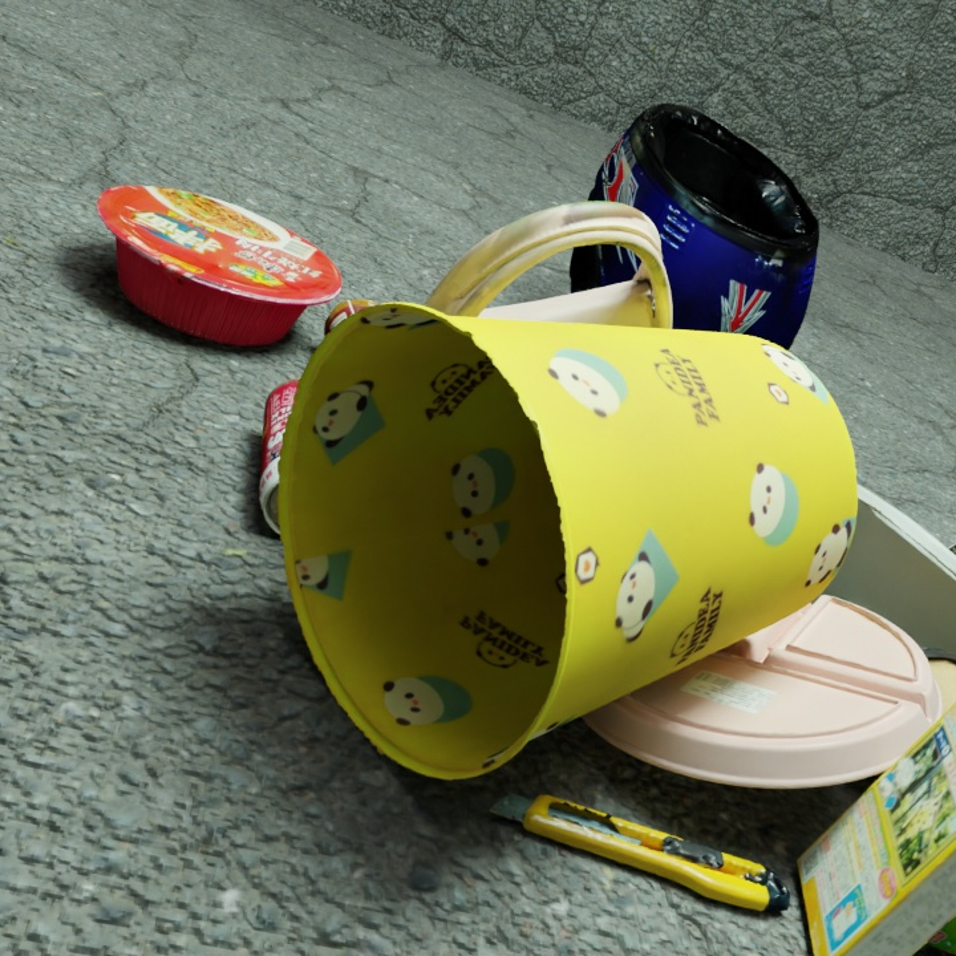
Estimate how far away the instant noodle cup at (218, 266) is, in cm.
98.1
